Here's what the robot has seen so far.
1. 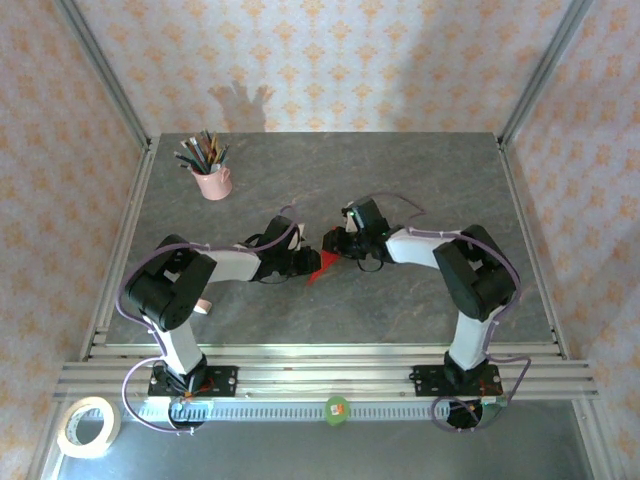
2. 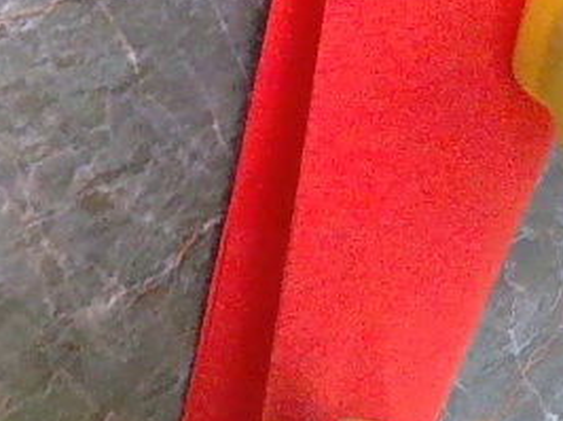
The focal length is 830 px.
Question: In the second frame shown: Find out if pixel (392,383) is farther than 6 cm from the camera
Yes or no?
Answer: Yes.

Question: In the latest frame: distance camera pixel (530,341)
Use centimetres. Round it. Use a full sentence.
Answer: Seen from the camera, pixel (530,341) lies at a depth of 14 cm.

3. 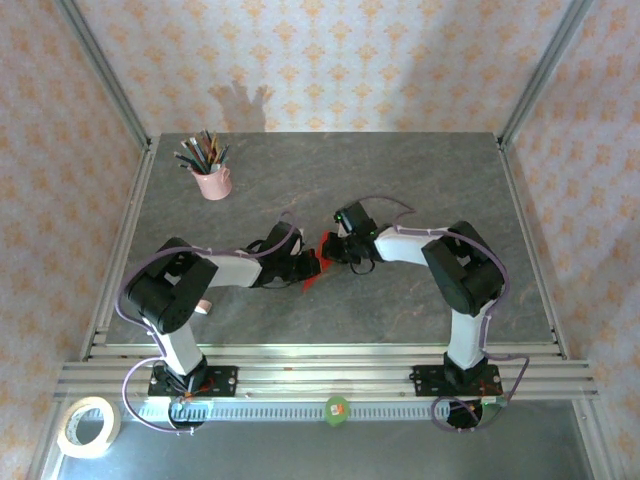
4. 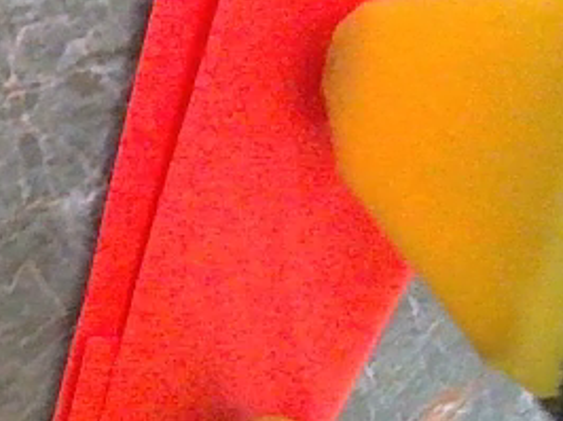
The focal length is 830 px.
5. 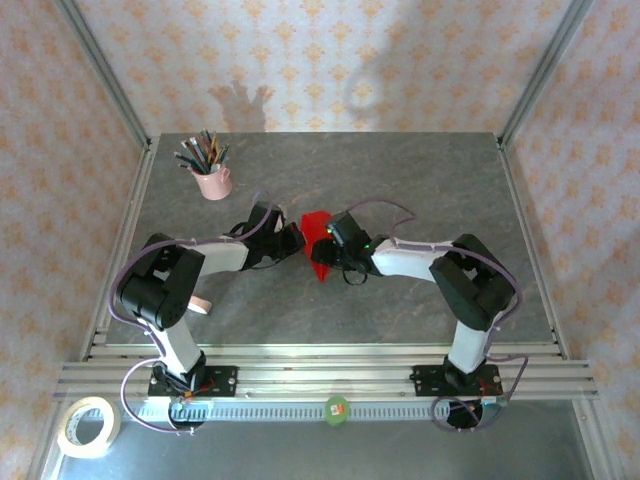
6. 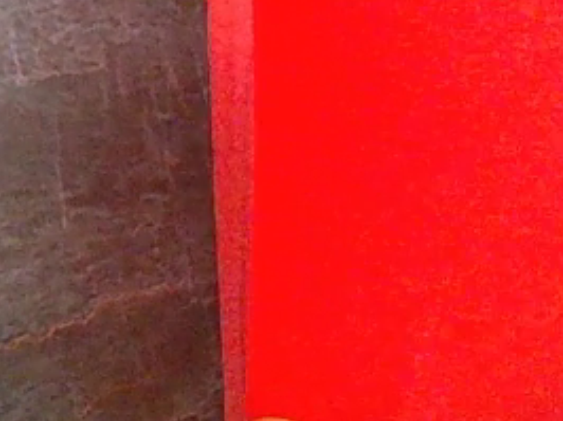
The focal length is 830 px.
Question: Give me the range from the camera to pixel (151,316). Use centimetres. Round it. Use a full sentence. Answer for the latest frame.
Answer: The camera is separated from pixel (151,316) by 12 cm.

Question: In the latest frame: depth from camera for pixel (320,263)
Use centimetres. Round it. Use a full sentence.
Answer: Relative to the camera, pixel (320,263) sits at a depth of 14 cm.

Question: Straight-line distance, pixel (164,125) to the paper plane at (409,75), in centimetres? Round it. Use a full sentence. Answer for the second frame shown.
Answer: Measured point to point, pixel (164,125) and the paper plane at (409,75) are 3 cm apart.

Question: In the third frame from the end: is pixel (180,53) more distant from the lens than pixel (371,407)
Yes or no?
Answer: No.

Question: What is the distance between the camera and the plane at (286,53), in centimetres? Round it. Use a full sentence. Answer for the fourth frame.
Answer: The image puts the plane at (286,53) at a depth of 9 cm.

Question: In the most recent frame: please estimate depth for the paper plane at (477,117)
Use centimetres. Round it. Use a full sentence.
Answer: The image puts the paper plane at (477,117) at a depth of 14 cm.

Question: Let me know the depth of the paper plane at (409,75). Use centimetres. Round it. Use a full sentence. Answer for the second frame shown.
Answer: The scene depth at the paper plane at (409,75) is 10 cm.

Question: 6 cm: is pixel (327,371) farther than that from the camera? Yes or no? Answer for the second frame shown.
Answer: Yes.

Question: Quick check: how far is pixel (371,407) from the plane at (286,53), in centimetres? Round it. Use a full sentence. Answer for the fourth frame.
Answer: Pixel (371,407) and the plane at (286,53) are 5 cm apart.

